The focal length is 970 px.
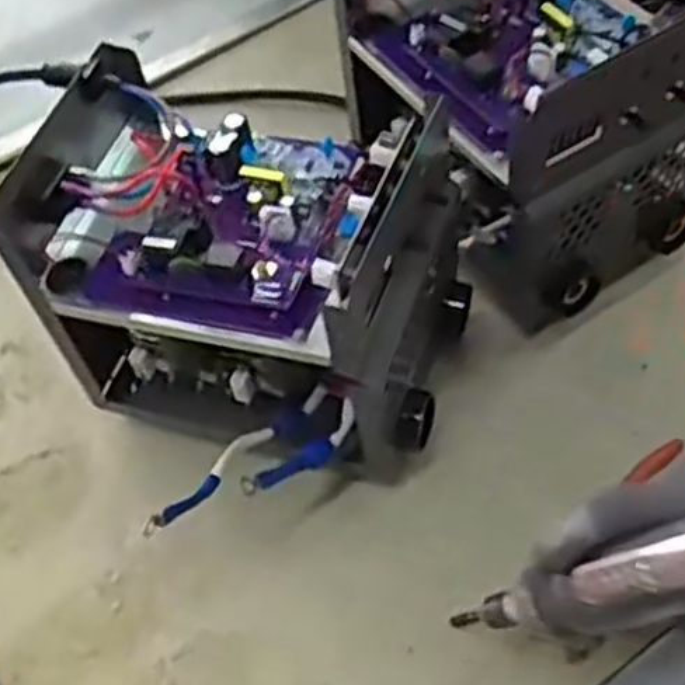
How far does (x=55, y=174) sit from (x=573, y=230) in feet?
1.001

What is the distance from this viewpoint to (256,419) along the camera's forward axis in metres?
0.603

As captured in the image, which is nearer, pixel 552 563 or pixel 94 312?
pixel 552 563

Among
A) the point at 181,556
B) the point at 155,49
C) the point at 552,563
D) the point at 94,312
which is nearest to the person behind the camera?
the point at 552,563

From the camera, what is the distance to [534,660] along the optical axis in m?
0.535

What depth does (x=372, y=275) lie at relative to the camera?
0.494m

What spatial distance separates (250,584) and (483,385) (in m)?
0.191

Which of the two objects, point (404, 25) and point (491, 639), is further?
point (404, 25)

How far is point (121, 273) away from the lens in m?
0.529

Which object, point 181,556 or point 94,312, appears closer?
point 94,312

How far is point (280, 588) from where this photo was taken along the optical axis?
582mm

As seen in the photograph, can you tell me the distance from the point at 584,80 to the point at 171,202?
23.3 cm

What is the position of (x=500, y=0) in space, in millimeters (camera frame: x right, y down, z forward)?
(99, -213, 604)

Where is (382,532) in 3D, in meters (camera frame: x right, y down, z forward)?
(0.024, 0.114, 0.584)

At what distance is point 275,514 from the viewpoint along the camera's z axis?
23.89 inches

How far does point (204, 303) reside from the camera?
20.48 inches

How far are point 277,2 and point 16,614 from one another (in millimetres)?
577

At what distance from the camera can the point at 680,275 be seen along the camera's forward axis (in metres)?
0.670

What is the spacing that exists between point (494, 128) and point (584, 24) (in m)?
0.089

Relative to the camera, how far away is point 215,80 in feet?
2.707

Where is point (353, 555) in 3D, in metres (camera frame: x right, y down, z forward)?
(0.007, 0.127, 0.581)

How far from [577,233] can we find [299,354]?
20.4cm

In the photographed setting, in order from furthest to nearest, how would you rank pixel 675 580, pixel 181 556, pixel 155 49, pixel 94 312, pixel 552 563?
pixel 155 49 > pixel 181 556 > pixel 94 312 > pixel 552 563 > pixel 675 580
